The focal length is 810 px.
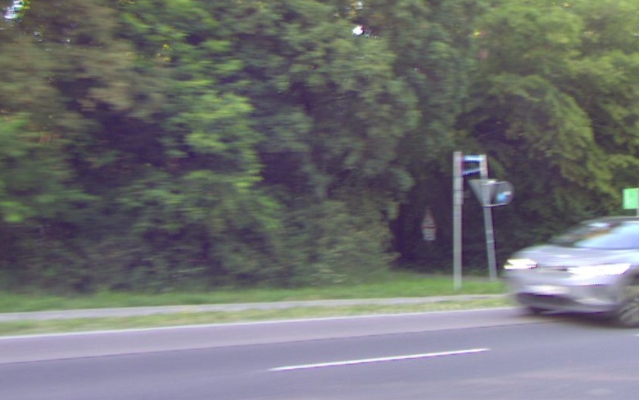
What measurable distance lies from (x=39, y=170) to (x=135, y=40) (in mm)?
3545

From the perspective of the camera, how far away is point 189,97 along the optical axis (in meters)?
16.7

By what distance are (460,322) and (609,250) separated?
11.1ft

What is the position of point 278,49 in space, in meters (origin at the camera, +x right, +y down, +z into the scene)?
(-1.09, -3.64, 20.52)

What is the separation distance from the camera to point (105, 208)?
17.2m

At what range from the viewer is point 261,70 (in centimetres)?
2023

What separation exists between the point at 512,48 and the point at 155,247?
1685 centimetres

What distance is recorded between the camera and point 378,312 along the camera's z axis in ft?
40.3

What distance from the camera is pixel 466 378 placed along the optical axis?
25.1ft

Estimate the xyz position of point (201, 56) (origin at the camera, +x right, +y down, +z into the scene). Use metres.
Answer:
(-2.54, -2.96, 17.16)

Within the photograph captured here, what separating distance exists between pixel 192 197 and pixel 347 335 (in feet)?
24.8

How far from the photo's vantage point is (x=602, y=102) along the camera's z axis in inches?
1153

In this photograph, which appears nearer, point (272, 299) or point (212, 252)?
point (272, 299)

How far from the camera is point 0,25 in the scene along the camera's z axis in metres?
15.0

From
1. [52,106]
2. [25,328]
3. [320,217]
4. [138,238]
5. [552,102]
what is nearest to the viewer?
[25,328]

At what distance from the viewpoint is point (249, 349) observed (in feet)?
28.3

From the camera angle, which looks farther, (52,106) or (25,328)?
(52,106)

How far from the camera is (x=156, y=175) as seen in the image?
1642cm

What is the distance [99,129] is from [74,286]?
4.41 m

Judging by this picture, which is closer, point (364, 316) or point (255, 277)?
point (364, 316)

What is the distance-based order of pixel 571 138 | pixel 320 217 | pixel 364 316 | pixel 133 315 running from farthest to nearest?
pixel 571 138 → pixel 320 217 → pixel 364 316 → pixel 133 315

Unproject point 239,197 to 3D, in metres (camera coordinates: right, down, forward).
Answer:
(-1.78, -0.05, 17.66)

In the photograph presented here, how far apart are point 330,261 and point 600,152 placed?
49.1 ft
